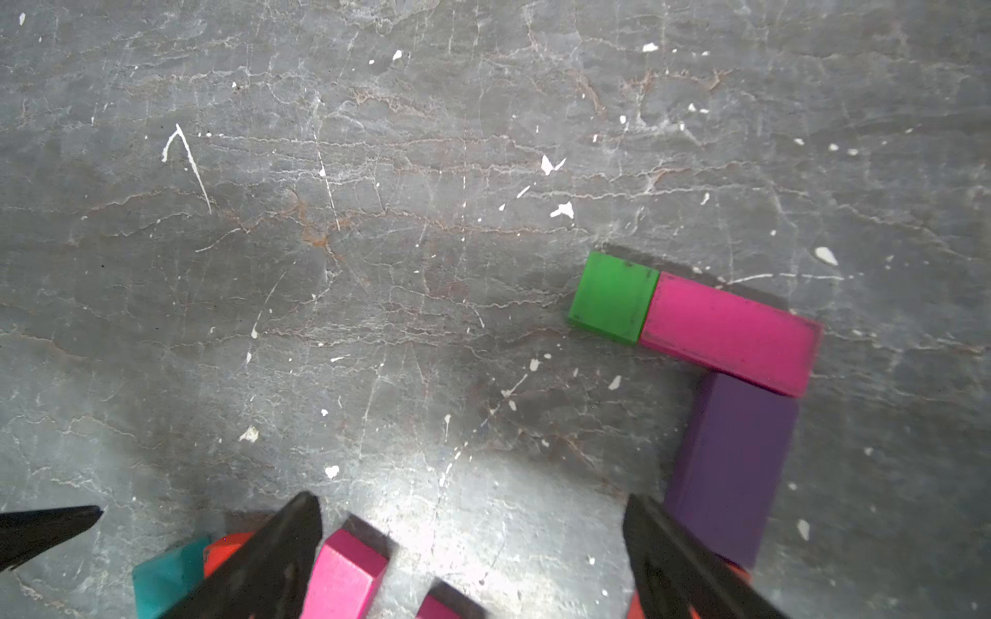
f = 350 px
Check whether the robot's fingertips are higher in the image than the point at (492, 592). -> yes
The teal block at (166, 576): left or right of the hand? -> left
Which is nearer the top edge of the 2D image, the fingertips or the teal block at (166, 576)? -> the fingertips
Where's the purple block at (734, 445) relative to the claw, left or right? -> right
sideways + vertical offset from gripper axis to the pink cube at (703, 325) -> right 9.0 centimetres, up 2.1 centimetres
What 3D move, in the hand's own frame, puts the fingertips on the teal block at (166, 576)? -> left 14.7 centimetres, down 9.0 centimetres, forward 3.0 centimetres
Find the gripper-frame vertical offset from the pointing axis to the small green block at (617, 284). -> up 3.1 centimetres
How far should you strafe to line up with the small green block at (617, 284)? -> right 5.8 centimetres
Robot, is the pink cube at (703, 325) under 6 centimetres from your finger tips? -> no
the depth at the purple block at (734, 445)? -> 13.1 centimetres
